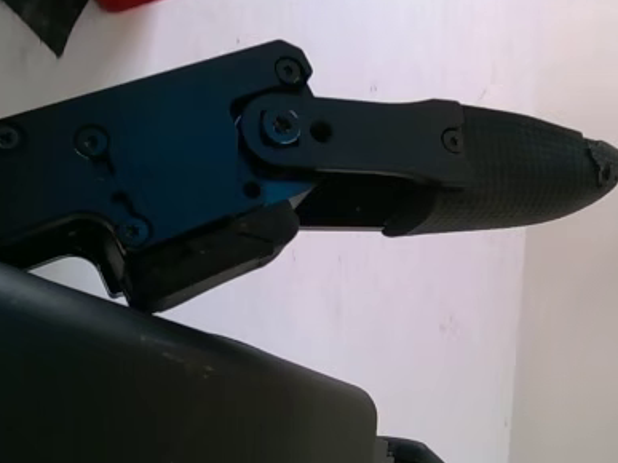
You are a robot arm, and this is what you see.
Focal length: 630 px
Along the optical axis, pixel 50,3 is offset behind pixel 214,179 by 8cm.
The distance between the camera and pixel 486,451 comes out to 47cm.
Measured from the camera, the farther of pixel 96,120 and pixel 604,114 is pixel 604,114.
Of pixel 328,198 and pixel 286,10, the camera is farther from pixel 286,10.
In the real scene, pixel 328,198 and pixel 50,3 are separated by 11cm, point to point.
A string stretched from pixel 286,10 to pixel 214,179 would measure 20cm.
